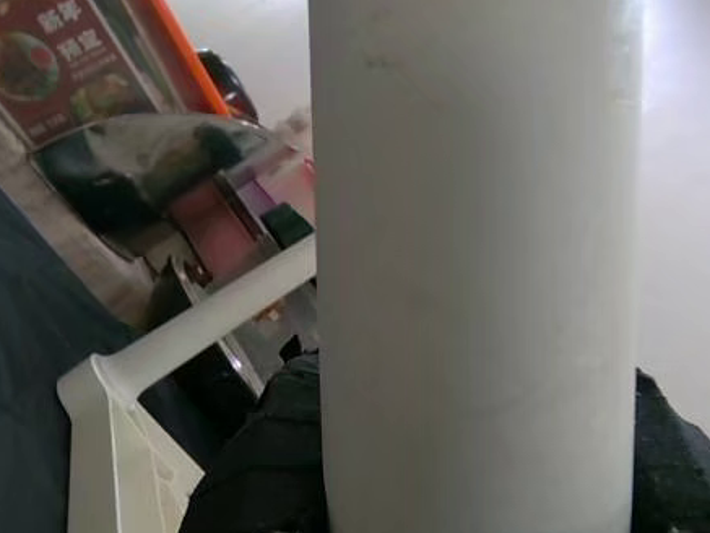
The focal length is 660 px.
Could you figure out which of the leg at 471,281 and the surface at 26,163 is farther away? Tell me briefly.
Probably the surface at 26,163.

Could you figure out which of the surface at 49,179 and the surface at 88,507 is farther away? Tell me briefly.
Probably the surface at 49,179.

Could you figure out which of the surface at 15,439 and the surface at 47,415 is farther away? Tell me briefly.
Probably the surface at 47,415.

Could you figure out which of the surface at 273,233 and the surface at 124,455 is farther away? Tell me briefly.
Probably the surface at 273,233.

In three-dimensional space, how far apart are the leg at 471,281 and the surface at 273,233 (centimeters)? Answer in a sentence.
They're about 95.6 cm apart.

